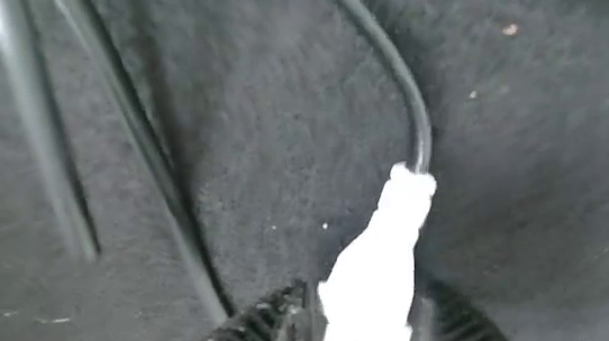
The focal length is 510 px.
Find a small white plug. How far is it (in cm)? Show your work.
Location: (366, 295)
Opposite edges: (331, 270), (413, 284)
Size in pixels = √((413 - 331)² + (284 - 270)²) = 83 px
Physical size ≈ 1.9 cm
Depth = focal length × physical size / size in pixels = 510 × 1.9 / 83 = 11.7 cm
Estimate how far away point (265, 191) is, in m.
0.110
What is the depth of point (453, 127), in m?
0.101
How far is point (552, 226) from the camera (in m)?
0.113
